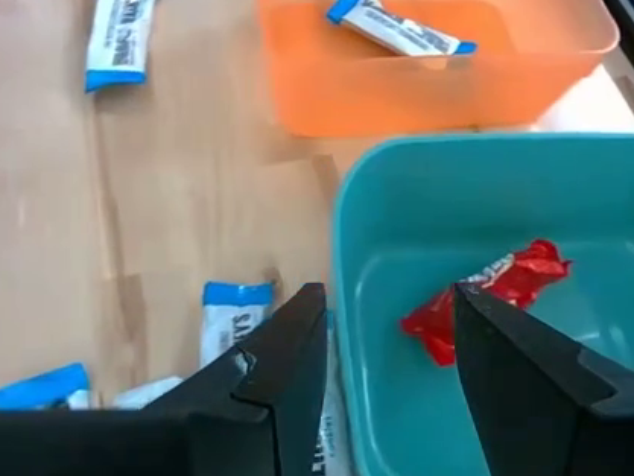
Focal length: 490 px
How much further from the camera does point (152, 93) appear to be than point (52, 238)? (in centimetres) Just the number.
4.0
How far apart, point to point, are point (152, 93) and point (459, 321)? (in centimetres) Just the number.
24.5
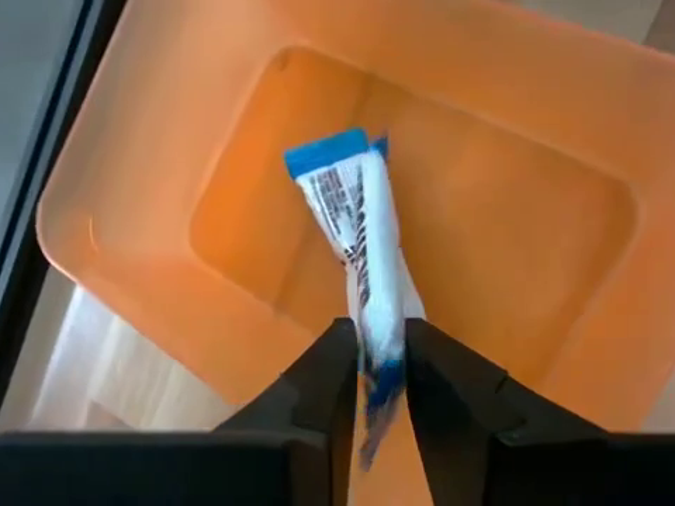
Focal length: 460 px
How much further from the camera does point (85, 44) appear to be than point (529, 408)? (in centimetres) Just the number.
16.1
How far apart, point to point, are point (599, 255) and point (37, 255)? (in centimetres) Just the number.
26.3
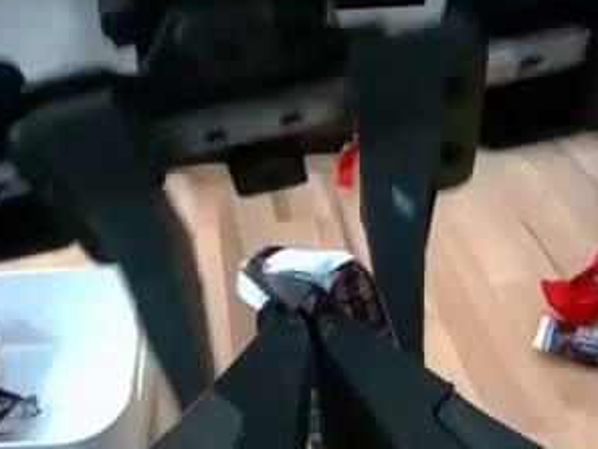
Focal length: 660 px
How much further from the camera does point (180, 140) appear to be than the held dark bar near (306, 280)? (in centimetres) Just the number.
5.5
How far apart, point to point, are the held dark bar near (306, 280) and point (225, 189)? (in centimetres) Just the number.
42.6
